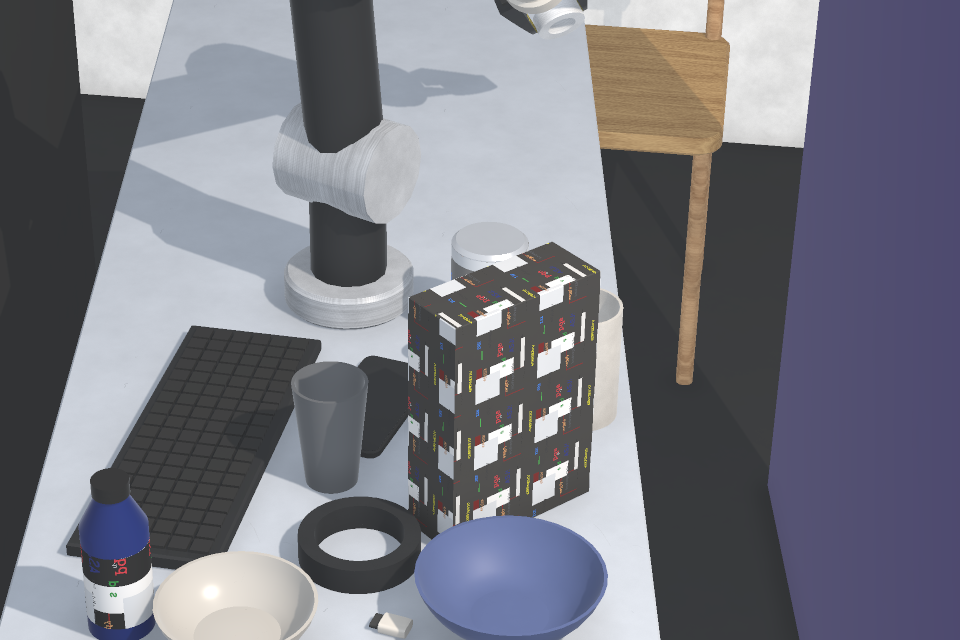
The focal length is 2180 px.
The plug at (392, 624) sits 1.75 meters from the camera.
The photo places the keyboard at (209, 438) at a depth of 1.95 meters.
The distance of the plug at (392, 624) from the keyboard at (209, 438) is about 0.30 meters.
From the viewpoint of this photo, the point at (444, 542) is 1.79 meters away.
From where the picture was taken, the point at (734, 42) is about 4.31 meters away.
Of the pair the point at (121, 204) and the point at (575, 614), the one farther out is the point at (121, 204).
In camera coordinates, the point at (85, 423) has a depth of 2.00 meters.
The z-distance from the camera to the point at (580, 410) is 1.87 meters.
